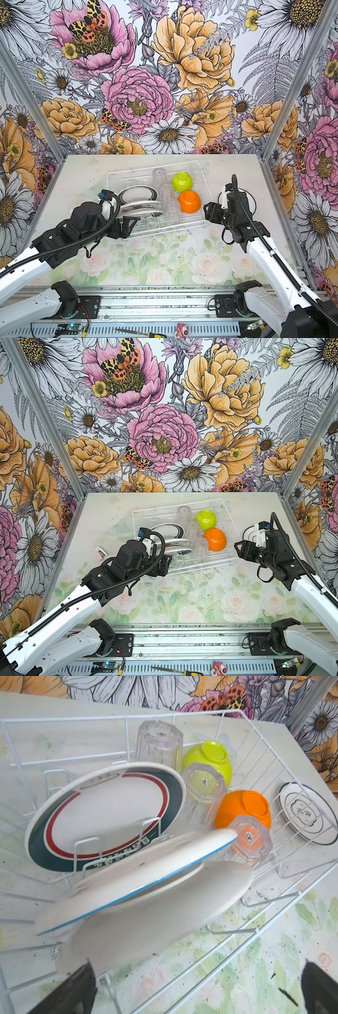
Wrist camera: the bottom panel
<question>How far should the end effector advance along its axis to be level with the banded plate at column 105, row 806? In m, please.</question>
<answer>0.162</answer>
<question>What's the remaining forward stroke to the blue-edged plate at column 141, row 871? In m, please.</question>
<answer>0.052</answer>
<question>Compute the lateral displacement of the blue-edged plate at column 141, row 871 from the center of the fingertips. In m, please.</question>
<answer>0.035 to the left</answer>
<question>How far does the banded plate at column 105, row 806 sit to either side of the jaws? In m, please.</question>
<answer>0.097 to the left</answer>
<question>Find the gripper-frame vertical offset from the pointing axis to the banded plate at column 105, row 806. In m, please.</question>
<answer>0.032 up</answer>
